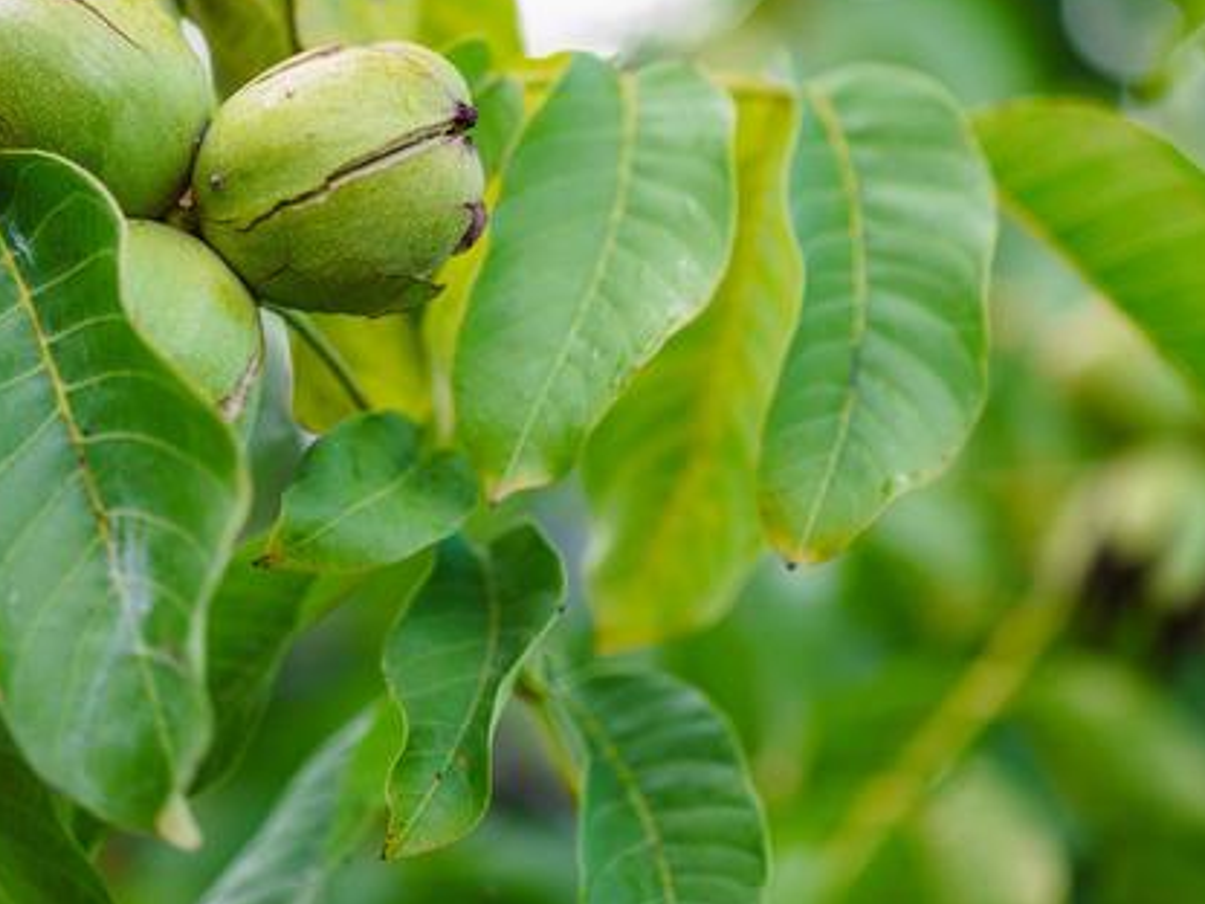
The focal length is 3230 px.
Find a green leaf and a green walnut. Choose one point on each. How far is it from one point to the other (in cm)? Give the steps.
Green leaf: pixel (56, 479), depth ≈ 47.3 cm
Green walnut: pixel (343, 178), depth ≈ 51.9 cm
Gap across the image ≈ 6.0 cm
Depth gap = 51.9 - 47.3 = 4.6 cm
Total distance = sqrt(gap across the image^2 + depth gap^2) = sqrt(6.0^2 + 4.6^2) = 7.6 cm
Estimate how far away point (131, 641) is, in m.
0.450
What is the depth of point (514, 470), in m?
0.530
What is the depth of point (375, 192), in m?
0.522
